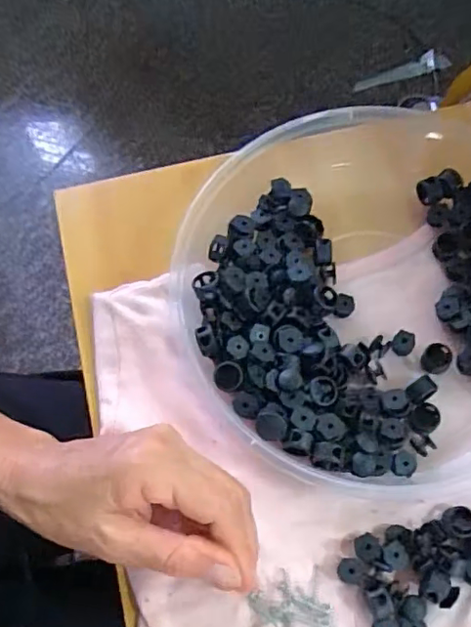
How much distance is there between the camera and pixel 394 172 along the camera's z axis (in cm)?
37.3

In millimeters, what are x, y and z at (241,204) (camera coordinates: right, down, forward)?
(5, -67, 364)

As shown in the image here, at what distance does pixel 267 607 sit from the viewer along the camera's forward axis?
275mm

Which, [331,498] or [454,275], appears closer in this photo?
[331,498]

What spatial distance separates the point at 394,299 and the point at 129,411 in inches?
6.89

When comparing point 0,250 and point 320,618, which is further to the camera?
point 0,250

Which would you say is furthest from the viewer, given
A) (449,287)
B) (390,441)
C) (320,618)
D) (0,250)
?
(0,250)

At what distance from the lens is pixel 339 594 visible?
0.905ft

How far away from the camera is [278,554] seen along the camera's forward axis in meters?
0.286

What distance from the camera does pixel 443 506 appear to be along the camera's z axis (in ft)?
0.956

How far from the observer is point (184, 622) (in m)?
0.273

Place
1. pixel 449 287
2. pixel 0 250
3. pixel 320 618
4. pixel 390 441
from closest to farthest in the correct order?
pixel 320 618 < pixel 390 441 < pixel 449 287 < pixel 0 250

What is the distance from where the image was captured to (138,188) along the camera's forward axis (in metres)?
0.394

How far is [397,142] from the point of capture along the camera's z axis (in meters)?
0.366

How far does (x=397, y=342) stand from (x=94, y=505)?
192 mm

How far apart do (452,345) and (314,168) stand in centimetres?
14.6

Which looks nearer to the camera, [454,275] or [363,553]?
[363,553]

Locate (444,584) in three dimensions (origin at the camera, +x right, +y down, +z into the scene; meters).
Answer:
(0.107, 0.139, 0.265)

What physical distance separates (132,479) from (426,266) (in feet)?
0.741

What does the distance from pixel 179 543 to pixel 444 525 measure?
0.143 metres

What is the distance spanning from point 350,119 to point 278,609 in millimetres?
294

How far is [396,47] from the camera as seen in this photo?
1.237 meters

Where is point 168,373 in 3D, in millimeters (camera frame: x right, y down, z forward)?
(-39, 37, 331)
